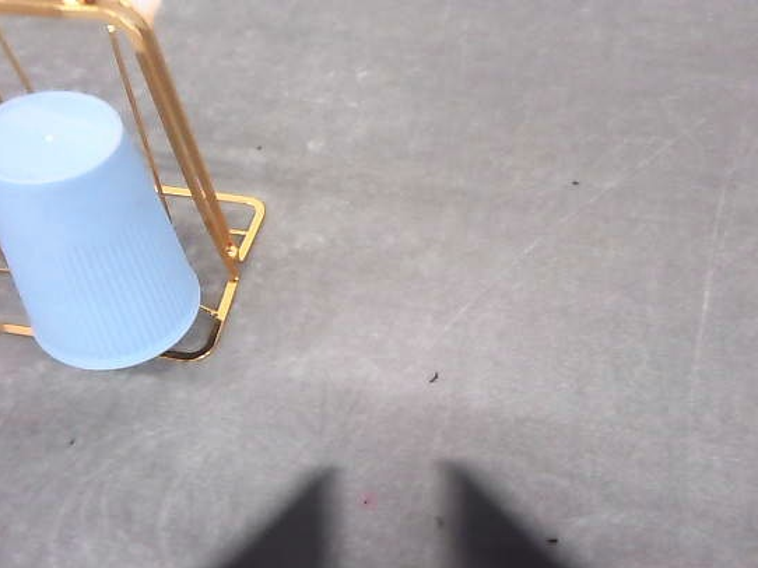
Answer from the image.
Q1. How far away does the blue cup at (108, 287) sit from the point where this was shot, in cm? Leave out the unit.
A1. 27.3

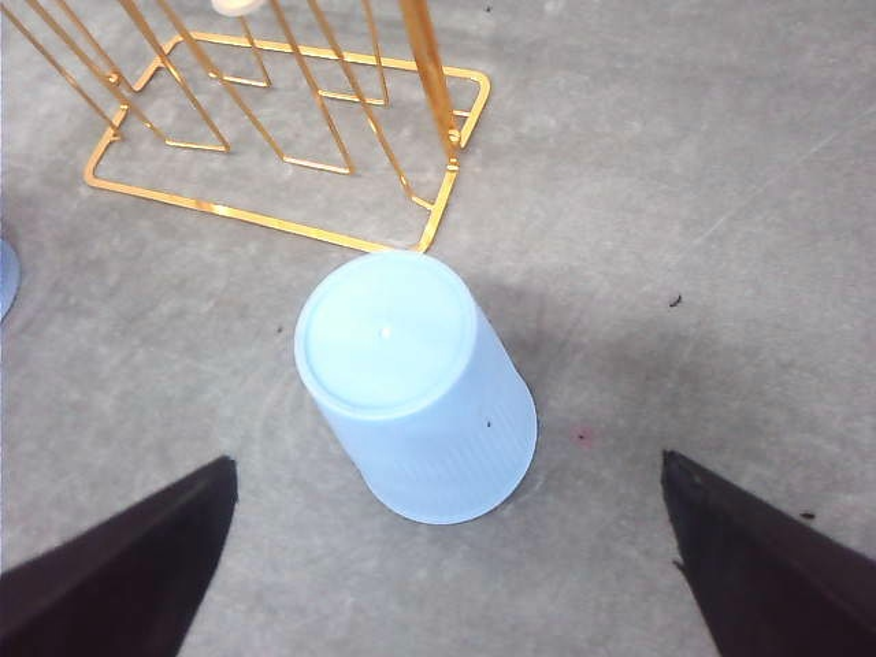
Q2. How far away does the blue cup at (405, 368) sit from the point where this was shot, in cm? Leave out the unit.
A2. 17.8

